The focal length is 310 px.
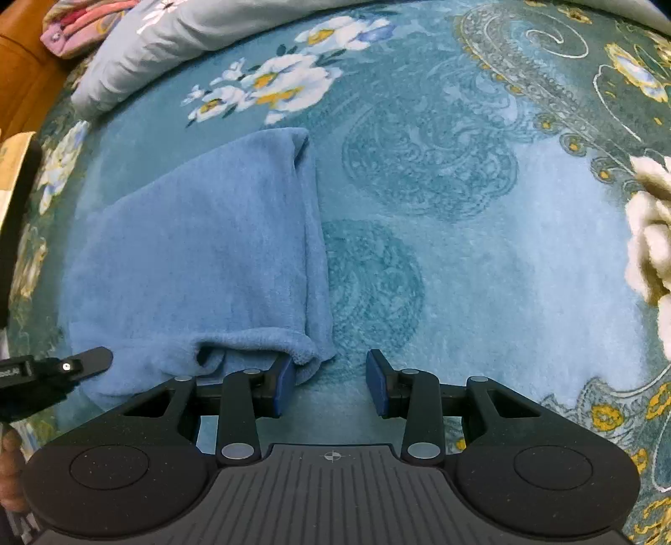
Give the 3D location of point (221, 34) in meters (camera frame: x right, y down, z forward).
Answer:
(-0.131, -0.301, 0.265)

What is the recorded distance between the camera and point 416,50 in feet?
0.678

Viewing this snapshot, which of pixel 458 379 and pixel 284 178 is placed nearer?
pixel 458 379

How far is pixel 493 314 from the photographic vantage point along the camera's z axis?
6.09 inches

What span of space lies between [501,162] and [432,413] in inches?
6.70

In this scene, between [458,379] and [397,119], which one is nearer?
[458,379]

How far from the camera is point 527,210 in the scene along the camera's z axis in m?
0.158

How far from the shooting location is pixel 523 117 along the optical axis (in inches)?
6.62

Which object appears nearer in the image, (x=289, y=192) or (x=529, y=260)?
(x=529, y=260)

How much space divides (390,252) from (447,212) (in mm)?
43

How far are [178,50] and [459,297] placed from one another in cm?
41.8

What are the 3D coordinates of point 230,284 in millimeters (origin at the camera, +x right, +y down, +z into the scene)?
(-53, -1, 158)

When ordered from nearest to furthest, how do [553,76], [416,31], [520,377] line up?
[520,377], [553,76], [416,31]

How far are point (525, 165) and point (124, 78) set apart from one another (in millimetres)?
476

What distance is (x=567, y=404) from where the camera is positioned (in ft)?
0.424

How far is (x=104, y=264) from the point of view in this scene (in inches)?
7.81

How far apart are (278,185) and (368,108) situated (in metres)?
0.097

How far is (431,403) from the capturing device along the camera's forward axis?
76mm

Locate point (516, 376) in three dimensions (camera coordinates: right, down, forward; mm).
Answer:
(99, 48, 143)

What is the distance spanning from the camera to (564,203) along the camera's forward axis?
151 mm

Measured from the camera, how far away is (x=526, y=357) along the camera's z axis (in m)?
0.144

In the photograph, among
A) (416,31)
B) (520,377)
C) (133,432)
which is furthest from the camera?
(416,31)

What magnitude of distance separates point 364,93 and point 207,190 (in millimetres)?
141
